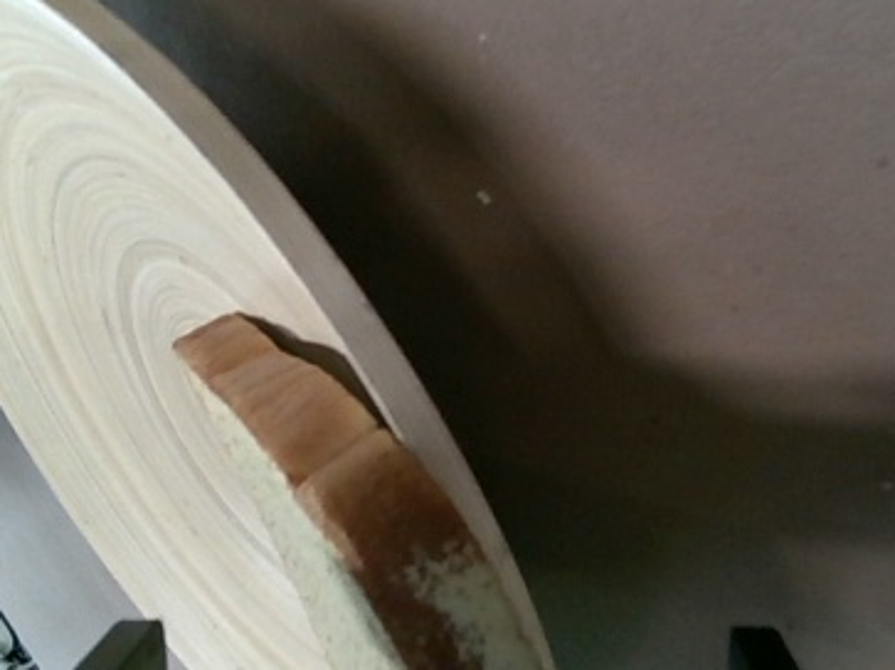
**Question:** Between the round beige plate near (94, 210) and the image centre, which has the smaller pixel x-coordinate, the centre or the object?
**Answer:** the object

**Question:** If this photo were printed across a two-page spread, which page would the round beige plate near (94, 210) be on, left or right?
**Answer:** left

